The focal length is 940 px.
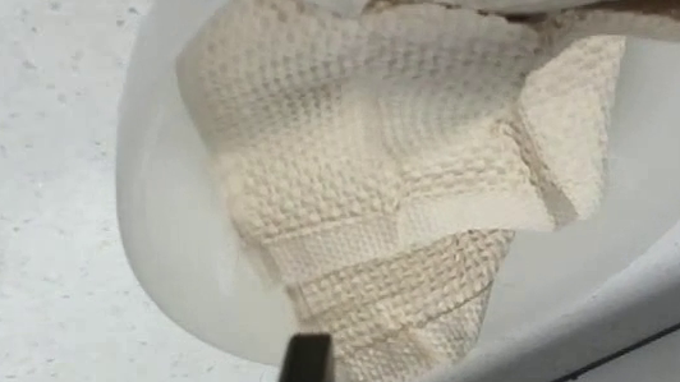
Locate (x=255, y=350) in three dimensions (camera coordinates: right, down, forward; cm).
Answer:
(-2.7, 5.2, 30.2)

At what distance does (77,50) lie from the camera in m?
0.302

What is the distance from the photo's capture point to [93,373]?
424mm

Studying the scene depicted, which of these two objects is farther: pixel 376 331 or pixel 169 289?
pixel 376 331

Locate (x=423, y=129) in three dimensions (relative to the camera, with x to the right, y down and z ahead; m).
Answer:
(0.027, -0.019, 0.299)

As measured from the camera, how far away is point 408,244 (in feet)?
1.071

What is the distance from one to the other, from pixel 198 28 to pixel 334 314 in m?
0.140

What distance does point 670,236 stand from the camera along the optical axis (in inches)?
20.66

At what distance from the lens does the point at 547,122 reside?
323 millimetres

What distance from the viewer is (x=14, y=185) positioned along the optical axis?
334 mm

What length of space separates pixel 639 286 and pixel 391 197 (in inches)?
11.75

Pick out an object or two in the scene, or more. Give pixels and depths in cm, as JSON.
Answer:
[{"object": "cream knitted towel", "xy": [403, 118], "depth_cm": 29.1}, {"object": "translucent white bowl", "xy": [162, 194], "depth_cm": 24.3}]

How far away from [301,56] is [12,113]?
0.115 m

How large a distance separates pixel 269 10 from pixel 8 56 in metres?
0.106

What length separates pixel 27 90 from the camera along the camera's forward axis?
1.007 feet

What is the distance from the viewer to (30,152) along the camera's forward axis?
32.4cm

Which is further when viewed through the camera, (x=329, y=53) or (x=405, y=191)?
(x=405, y=191)

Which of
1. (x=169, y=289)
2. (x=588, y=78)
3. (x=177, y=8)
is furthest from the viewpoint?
(x=588, y=78)
